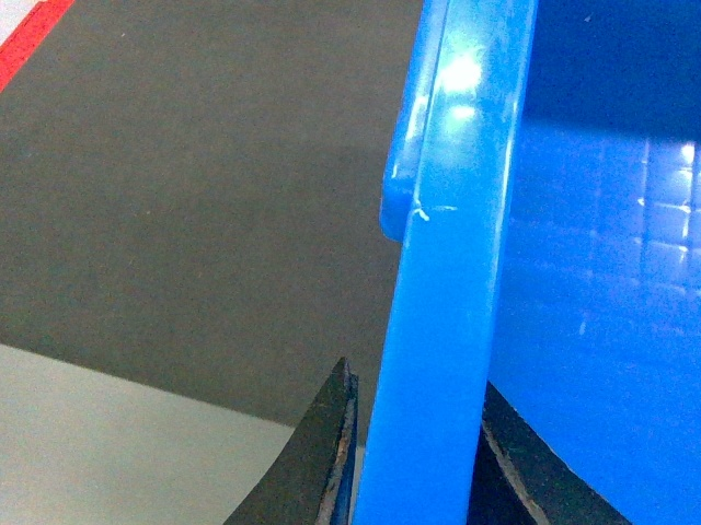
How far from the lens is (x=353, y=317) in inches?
13.40

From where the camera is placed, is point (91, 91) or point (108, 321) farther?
point (91, 91)

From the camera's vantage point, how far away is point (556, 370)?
21.5 centimetres

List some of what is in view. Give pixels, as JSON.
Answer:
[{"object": "pale strip", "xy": [122, 439]}]

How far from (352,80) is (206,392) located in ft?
1.107

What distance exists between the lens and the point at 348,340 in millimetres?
337

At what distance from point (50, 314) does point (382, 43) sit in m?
0.424

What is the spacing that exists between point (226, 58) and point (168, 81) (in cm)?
6.6

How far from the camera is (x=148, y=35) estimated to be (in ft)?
1.644

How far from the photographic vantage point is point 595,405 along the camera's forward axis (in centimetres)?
20.9

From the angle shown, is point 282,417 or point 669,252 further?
point 282,417

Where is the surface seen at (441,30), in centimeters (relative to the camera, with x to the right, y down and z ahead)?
(1.5, -4.5, 8.1)

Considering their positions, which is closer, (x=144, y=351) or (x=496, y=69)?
(x=496, y=69)

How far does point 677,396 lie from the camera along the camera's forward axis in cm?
20.9

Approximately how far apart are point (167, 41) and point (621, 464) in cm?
56.9

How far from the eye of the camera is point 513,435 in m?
0.073

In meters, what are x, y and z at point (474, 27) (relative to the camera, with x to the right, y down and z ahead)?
(0.021, -0.044, 0.079)

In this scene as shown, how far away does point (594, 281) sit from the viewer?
22.5cm
